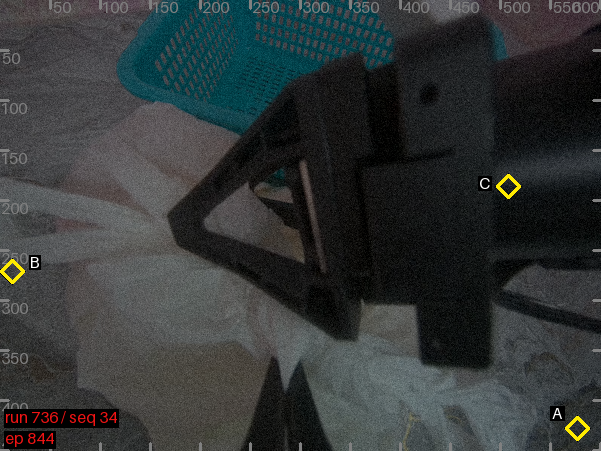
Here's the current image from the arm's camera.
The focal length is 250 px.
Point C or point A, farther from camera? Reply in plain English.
Point A lies farther out.
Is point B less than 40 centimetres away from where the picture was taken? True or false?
True
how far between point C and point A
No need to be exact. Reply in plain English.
I'd say 34 centimetres.
